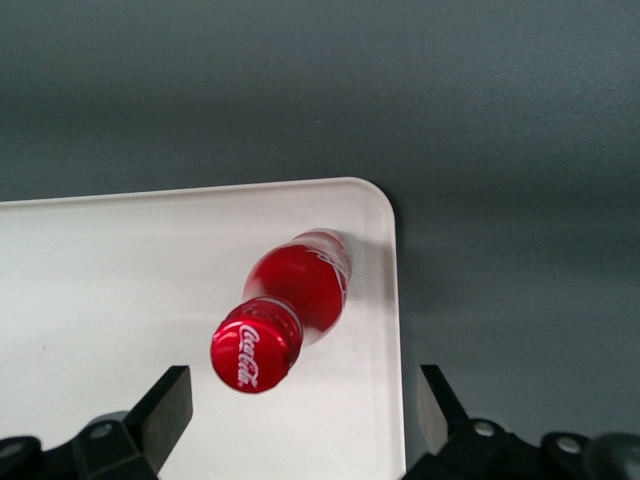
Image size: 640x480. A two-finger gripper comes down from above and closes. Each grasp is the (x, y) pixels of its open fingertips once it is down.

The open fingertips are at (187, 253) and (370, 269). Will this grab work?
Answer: No

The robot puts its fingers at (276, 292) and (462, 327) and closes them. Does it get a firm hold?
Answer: No

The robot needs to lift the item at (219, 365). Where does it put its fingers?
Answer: [[219, 291], [319, 363]]

